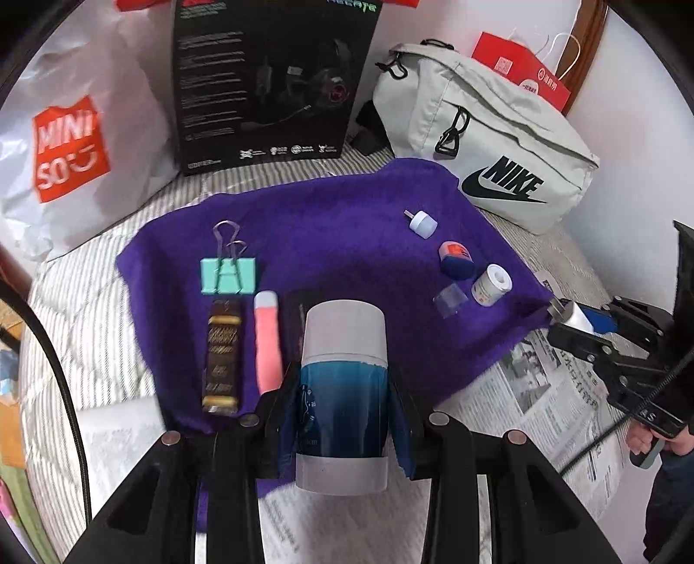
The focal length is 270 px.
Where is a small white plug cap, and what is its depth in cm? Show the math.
Position in the image: (423, 223)
Edges: (412, 216), (433, 233)
Apparent span = sqrt((433 - 412)^2 + (233 - 216)^2) = 27 px
Real span ≈ 2.7 cm
Depth = focal length * real span / apparent span = 270 * 2.7 / 27 = 27.0 cm
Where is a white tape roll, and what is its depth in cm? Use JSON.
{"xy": [492, 284], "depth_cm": 21.0}
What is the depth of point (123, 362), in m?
0.148
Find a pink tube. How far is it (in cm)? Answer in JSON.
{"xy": [269, 342], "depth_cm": 16.6}
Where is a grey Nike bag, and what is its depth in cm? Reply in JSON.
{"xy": [485, 143], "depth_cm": 25.1}
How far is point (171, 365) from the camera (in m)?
0.137
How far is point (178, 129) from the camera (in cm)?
20.1
